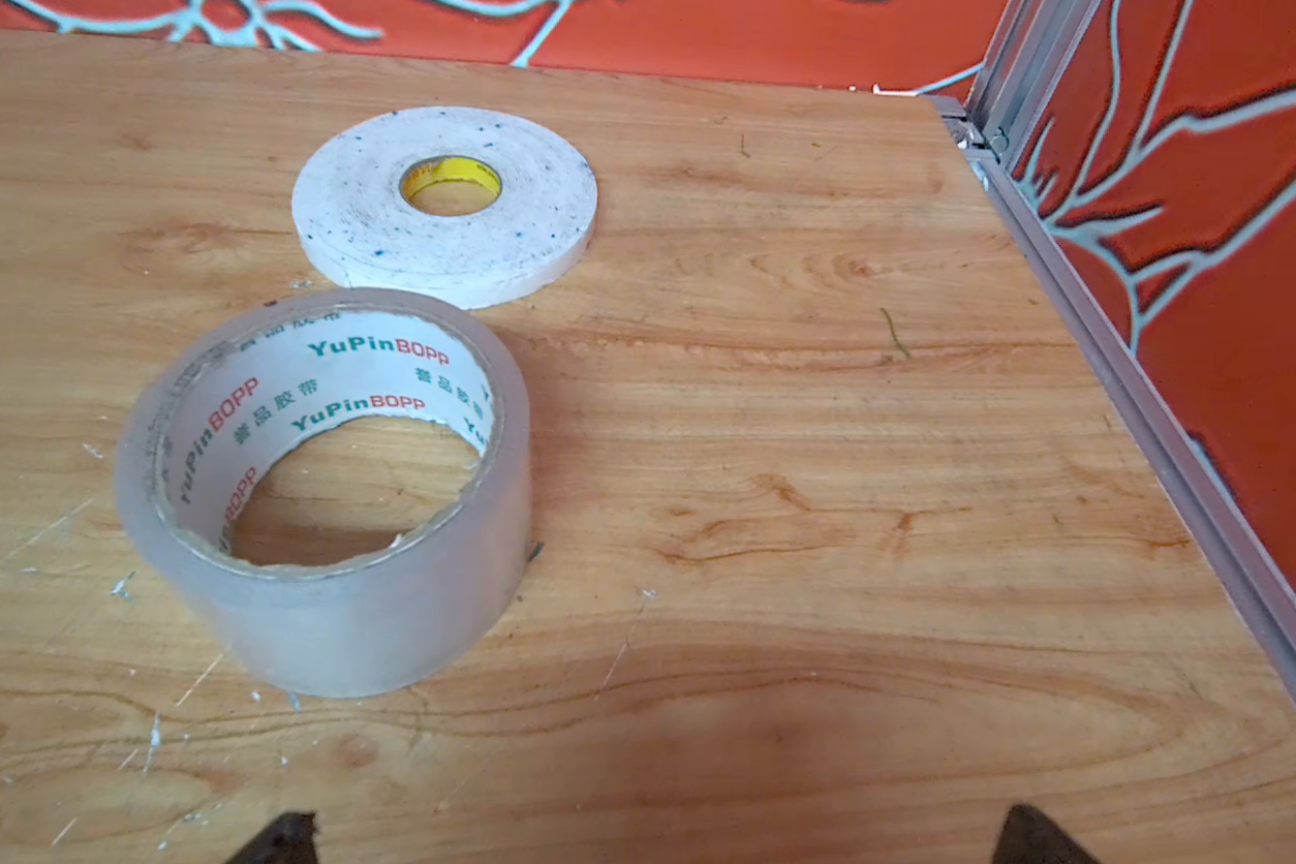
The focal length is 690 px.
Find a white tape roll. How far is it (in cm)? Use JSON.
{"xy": [352, 627], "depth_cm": 15.7}
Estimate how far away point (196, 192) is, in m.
0.295
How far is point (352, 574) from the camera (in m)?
0.148
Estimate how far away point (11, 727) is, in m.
0.165
